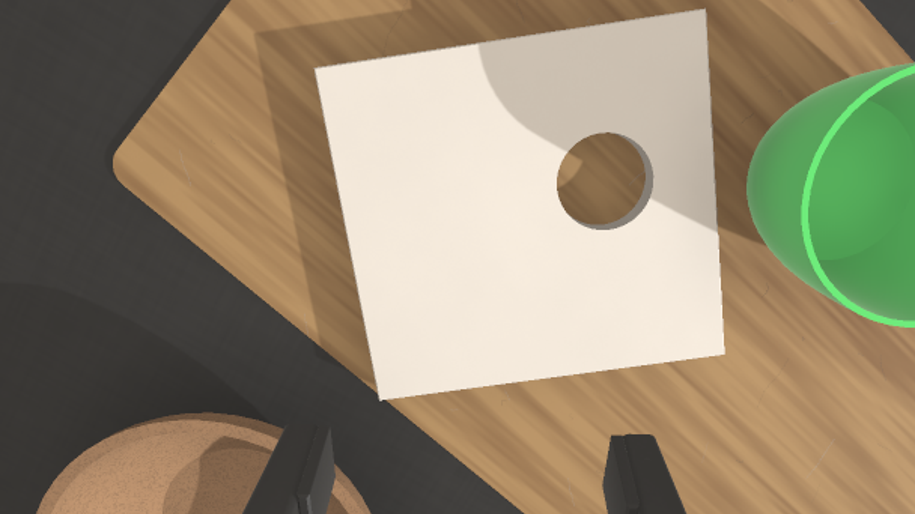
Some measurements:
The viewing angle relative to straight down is 12 degrees.
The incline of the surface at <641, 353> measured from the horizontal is 0 degrees.
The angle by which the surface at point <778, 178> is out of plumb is 2 degrees.
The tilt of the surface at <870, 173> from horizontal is 0 degrees.
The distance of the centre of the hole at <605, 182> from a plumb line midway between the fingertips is 6.6 centimeters.
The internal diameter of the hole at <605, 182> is 3.5 centimeters.
